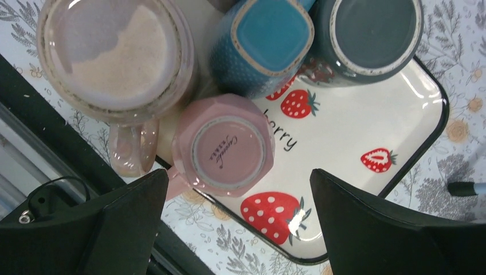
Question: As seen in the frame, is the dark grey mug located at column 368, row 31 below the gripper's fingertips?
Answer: No.

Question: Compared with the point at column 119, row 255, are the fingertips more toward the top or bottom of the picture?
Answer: The fingertips are nearer the top of the picture than the point at column 119, row 255.

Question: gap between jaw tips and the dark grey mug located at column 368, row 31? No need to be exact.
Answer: The straight-line distance between the gripper tips and the dark grey mug located at column 368, row 31 is 5 in.

